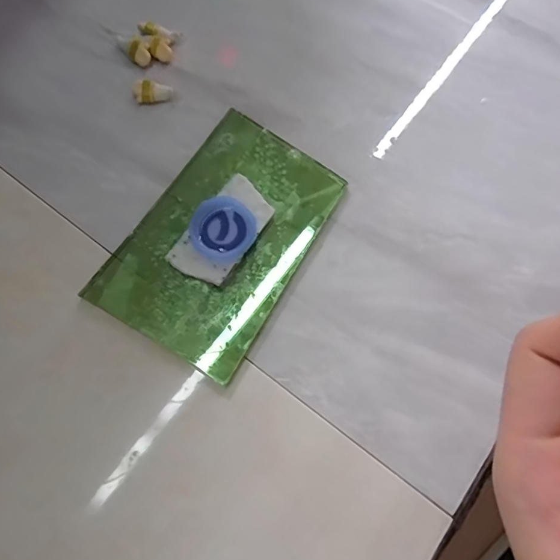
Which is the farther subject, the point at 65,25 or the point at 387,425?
the point at 65,25

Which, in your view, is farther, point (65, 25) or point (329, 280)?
point (65, 25)

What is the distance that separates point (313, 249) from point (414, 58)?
113 millimetres

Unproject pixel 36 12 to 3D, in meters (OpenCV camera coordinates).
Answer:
(-0.120, -0.132, 0.219)

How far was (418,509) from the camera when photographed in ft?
0.522

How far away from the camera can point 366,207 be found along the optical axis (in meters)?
0.194

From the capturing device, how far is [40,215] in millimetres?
190

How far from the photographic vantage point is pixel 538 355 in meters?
0.123

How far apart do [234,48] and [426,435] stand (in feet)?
0.641

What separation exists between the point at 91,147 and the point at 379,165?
0.130 m

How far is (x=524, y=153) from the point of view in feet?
0.669

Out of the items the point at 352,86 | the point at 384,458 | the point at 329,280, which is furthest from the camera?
the point at 352,86

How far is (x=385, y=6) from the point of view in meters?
0.226

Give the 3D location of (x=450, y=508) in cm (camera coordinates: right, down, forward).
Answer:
(6.2, 8.4, 16.0)

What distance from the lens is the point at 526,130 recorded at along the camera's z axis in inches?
8.15

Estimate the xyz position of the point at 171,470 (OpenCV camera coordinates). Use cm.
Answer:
(-4.1, 7.1, 16.4)

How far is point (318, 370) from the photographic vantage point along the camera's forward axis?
173 millimetres

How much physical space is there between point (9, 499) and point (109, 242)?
0.342 feet

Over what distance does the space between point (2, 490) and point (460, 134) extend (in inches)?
9.53

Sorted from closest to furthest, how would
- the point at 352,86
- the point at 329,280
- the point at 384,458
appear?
the point at 384,458 → the point at 329,280 → the point at 352,86

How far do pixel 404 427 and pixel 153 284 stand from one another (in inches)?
4.47

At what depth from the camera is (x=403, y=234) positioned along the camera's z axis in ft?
0.628

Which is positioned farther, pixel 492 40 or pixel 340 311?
pixel 492 40
